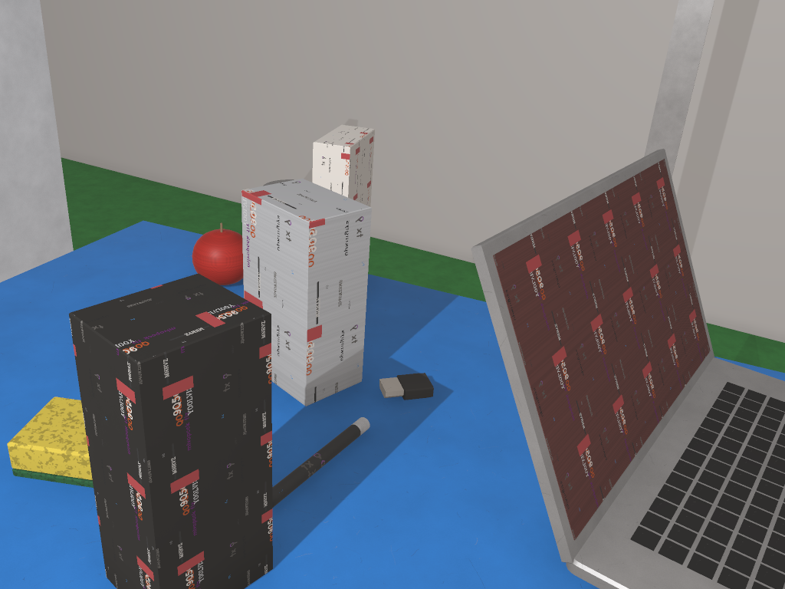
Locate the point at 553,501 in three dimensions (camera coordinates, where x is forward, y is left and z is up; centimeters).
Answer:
(46.6, -10.3, -13.2)

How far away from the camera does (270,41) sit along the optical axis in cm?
333.4

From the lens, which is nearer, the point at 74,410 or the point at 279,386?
the point at 74,410

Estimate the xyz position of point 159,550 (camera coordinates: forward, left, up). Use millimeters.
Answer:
(383, 122, -135)

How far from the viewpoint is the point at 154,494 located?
0.366m

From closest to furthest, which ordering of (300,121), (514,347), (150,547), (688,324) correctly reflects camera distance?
(150,547) → (514,347) → (688,324) → (300,121)

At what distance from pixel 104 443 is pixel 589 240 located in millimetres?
363

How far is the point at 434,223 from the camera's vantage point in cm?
328.3

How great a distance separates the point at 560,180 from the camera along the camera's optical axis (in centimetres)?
294.2

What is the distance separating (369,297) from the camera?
0.828 metres

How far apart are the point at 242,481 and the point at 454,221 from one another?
2872 mm

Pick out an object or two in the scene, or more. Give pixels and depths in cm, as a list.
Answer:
- plug (407, 386): 64.6 cm

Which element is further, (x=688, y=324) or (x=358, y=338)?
(x=688, y=324)

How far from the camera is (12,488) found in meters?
0.515

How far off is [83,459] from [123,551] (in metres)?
0.116

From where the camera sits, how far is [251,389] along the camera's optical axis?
0.393 metres

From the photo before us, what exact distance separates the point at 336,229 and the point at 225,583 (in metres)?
0.271

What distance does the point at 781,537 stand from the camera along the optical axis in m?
0.504
